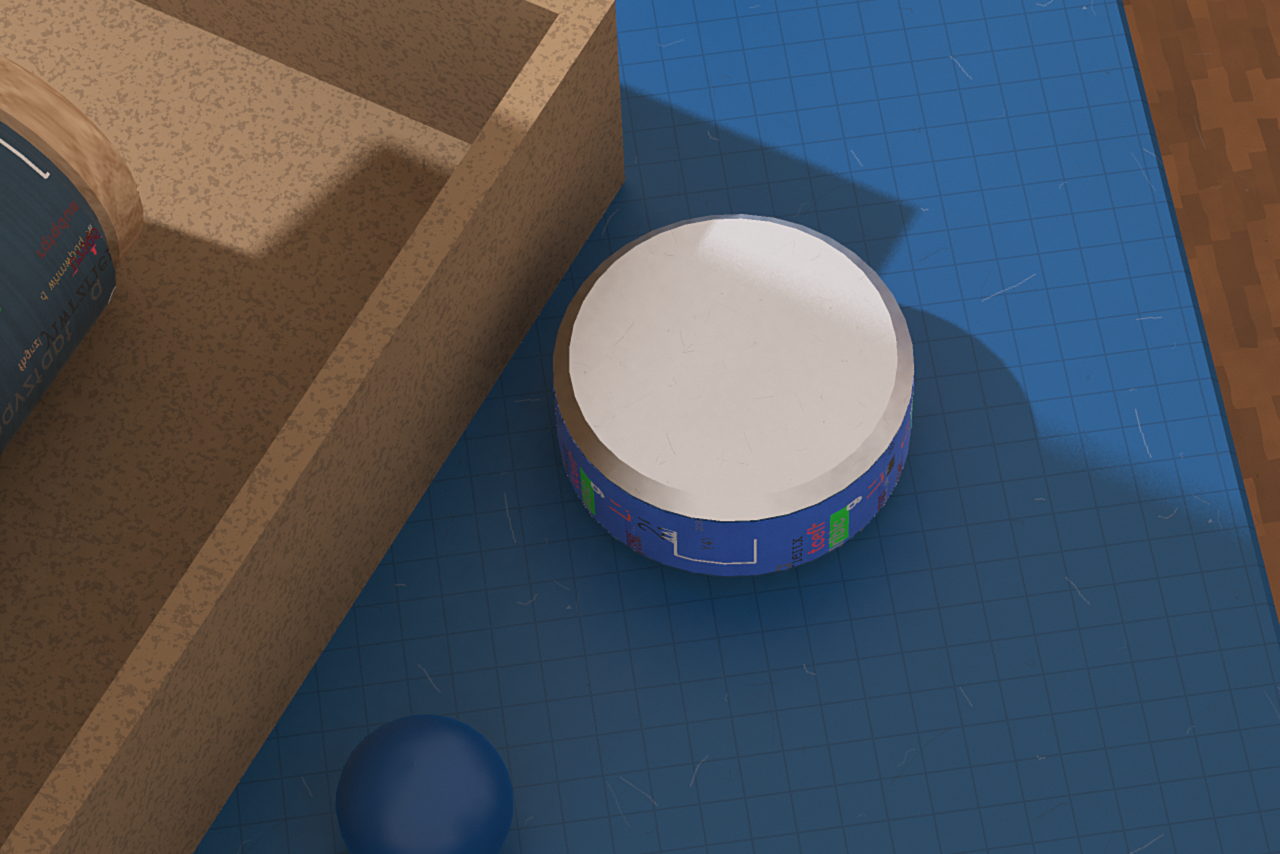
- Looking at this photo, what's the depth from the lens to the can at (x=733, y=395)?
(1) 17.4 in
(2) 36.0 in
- 2
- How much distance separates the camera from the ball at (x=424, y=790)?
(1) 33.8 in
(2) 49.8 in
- 1
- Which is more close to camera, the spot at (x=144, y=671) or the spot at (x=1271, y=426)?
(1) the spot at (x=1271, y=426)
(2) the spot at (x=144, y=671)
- 2
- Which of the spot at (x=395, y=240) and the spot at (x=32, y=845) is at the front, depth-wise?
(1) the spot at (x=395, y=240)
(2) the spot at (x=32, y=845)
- 2
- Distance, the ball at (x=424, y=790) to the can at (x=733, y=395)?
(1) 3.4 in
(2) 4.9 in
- 2
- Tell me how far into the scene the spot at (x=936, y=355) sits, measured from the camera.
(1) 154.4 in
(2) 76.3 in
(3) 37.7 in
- 3
